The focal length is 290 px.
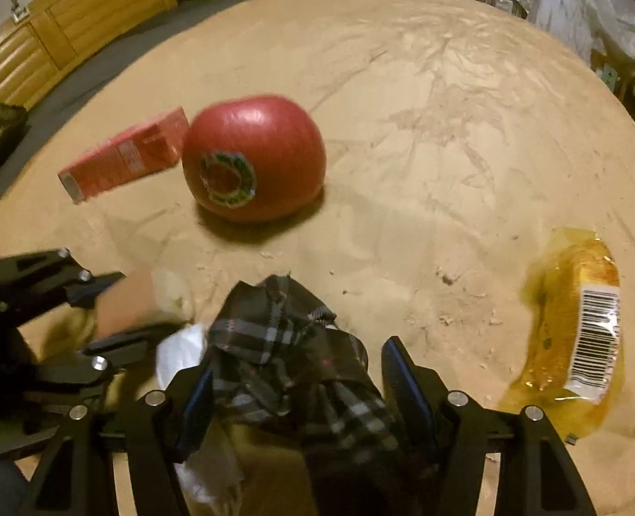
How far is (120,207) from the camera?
0.598 feet

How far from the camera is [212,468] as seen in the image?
94mm

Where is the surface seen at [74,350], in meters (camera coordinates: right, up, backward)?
(-0.166, -0.062, -0.133)

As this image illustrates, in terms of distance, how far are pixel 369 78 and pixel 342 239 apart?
0.20m

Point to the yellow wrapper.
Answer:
(576, 332)

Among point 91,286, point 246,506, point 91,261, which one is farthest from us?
point 91,261

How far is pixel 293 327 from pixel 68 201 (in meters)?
0.28

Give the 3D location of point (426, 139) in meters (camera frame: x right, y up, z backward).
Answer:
(0.082, 0.088, -0.188)

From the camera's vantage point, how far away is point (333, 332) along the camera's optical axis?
0.363ft

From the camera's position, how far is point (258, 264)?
0.487 feet

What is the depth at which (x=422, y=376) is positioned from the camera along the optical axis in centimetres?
8.5

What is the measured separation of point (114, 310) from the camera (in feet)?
0.39

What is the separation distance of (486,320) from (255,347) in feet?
0.36

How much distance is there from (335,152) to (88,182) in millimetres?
212

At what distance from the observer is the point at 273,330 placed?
103 millimetres

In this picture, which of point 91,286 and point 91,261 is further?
point 91,261

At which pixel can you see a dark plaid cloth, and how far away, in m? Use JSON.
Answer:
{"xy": [289, 346], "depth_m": 0.104}

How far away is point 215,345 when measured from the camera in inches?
3.74

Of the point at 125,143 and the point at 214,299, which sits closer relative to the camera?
the point at 214,299
